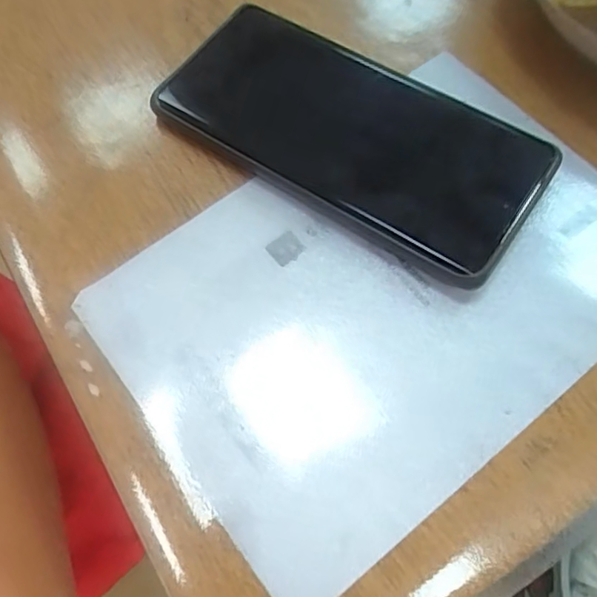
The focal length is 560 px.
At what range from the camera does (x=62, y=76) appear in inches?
10.50

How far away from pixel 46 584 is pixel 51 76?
8.84 inches

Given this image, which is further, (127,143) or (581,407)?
(127,143)

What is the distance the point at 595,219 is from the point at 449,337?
79 mm

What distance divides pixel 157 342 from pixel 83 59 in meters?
0.153

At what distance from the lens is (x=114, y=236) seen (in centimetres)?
23.5

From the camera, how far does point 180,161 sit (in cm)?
24.9

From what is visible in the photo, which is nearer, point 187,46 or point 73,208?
point 73,208

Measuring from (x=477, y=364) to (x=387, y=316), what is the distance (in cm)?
4.0

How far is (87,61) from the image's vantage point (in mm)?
271

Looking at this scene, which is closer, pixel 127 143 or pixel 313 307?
pixel 313 307

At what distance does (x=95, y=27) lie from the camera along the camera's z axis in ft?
0.921

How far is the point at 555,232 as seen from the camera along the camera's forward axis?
22.8cm

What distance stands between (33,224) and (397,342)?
0.527ft

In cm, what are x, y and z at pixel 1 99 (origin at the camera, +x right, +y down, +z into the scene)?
(-14.0, -9.3, 26.2)

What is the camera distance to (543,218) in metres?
0.224

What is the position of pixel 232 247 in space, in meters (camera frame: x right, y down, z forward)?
(-0.027, -0.021, 0.232)

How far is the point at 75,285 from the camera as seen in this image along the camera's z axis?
0.735ft

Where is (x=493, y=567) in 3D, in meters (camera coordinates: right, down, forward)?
(0.063, 0.087, 0.183)

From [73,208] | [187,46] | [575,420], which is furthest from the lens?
[187,46]

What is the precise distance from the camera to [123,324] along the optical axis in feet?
0.723

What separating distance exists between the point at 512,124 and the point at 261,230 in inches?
4.50

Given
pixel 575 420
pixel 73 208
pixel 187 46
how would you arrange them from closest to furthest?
pixel 575 420
pixel 73 208
pixel 187 46
